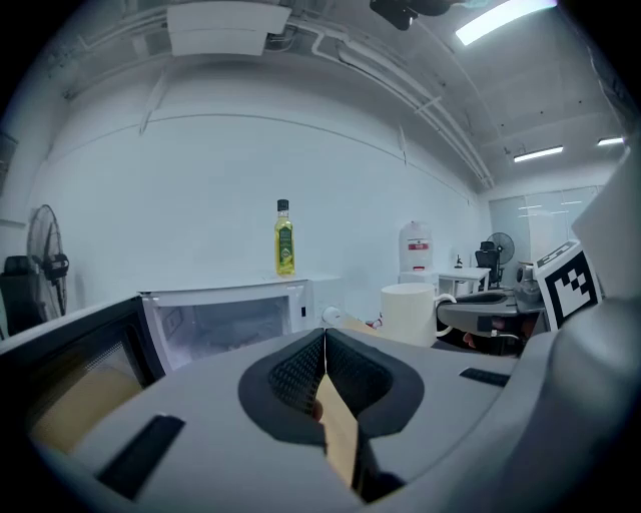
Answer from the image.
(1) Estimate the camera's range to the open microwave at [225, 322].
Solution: 0.456 metres
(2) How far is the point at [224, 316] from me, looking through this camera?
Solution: 0.457 metres
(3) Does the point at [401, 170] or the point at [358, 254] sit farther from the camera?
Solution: the point at [401, 170]
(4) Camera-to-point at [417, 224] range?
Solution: 1.281 metres
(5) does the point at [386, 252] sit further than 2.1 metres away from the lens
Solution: no
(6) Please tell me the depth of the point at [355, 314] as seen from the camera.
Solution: 1.191 metres
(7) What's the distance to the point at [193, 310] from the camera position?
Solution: 0.401 metres
